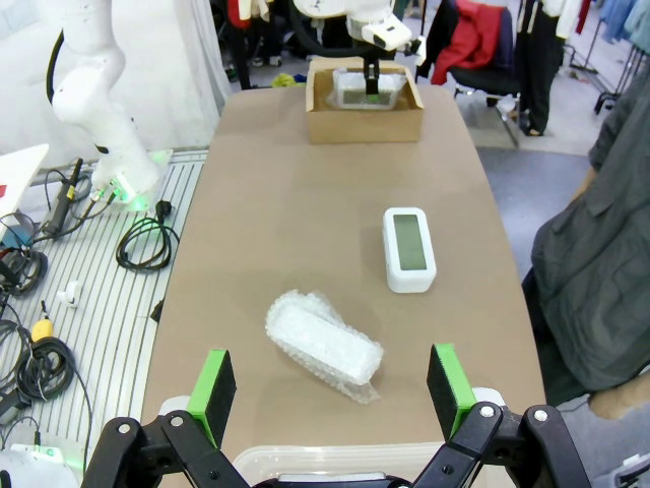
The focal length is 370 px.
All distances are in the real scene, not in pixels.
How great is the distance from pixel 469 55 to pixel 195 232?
6.881 feet

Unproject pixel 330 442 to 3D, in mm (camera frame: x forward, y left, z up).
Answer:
(442, -5, -251)

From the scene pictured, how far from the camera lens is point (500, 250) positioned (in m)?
0.60

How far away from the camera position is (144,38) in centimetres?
143.7

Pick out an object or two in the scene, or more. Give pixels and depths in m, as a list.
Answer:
- table (254, 203): 0.689 m
- bare clock (408, 250): 0.557 m

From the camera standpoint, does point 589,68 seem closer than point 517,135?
No

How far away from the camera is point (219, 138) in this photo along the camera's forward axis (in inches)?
32.07

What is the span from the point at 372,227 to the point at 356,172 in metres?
0.14

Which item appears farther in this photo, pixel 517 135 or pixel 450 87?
pixel 450 87

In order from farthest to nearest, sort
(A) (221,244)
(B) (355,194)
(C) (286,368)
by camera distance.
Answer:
(B) (355,194)
(A) (221,244)
(C) (286,368)

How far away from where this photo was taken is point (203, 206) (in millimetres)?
693

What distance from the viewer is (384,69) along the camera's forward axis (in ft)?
2.68

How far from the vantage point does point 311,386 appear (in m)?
0.49

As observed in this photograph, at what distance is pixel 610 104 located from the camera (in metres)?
2.38

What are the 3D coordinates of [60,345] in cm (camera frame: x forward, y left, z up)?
(63.7, 57.7, -20.2)

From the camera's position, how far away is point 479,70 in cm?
193.4

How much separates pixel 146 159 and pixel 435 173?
28.35 inches

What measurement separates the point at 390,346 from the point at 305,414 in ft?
0.51
